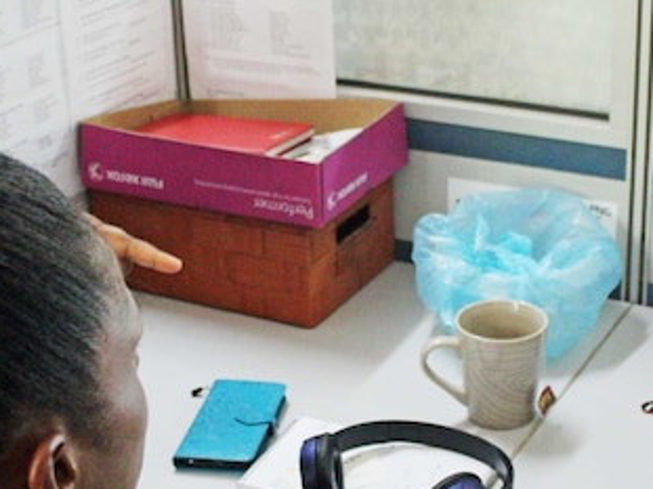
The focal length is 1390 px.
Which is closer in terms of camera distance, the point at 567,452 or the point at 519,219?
the point at 567,452

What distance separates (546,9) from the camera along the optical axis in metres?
1.55

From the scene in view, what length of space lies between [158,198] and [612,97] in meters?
0.52

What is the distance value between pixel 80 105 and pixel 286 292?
0.33 m

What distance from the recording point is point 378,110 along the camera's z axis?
1641mm

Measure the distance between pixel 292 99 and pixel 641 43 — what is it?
0.43 metres

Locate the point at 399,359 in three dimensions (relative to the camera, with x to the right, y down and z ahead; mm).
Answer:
(78, 123, 1487)

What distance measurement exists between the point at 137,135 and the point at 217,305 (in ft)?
0.71

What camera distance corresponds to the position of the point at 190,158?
5.07ft

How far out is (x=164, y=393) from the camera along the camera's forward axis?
1.43m

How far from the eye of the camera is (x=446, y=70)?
1.65 meters

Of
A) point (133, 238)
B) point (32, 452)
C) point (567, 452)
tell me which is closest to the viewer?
point (32, 452)

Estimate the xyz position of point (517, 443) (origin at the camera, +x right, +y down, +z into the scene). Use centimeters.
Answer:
(18, 19, 132)

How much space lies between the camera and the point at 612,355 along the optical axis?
4.85 feet

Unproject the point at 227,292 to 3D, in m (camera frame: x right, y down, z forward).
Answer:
(-0.11, 0.05, 1.60)

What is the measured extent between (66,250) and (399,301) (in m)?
0.89

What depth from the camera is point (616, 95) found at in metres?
1.52

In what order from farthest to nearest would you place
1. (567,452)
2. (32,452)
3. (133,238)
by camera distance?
(133,238) → (567,452) → (32,452)

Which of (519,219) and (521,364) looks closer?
(521,364)

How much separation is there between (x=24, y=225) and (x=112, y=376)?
10 cm

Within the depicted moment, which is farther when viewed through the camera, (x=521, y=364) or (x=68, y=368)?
(x=521, y=364)

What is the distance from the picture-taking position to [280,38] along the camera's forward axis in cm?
166

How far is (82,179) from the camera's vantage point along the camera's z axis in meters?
1.65
